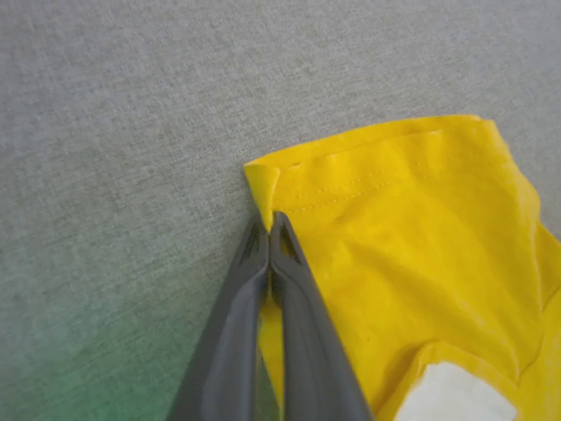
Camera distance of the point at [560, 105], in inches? roughly 6.0 in
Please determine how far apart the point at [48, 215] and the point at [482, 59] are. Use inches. roughly 7.4 in
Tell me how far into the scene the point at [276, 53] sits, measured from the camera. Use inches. roughly 4.1 in
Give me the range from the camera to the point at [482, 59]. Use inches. roughly 5.4 in
